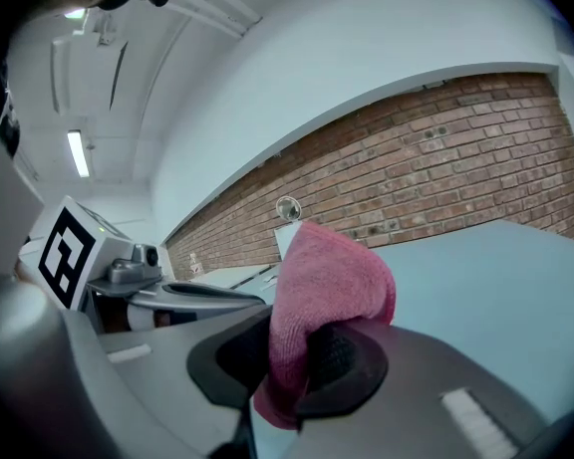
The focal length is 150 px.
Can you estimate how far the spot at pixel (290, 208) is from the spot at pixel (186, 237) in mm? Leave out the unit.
1936
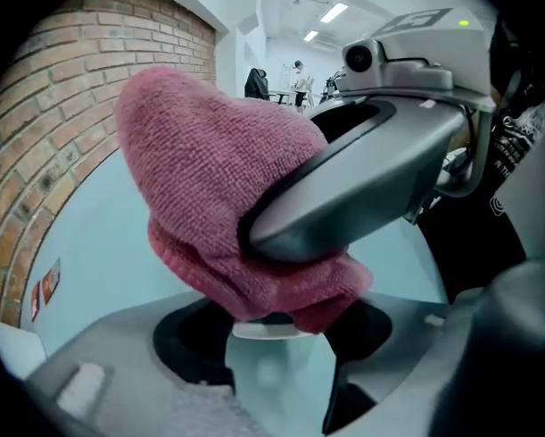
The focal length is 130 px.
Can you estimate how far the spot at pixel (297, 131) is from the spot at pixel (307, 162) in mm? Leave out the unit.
12
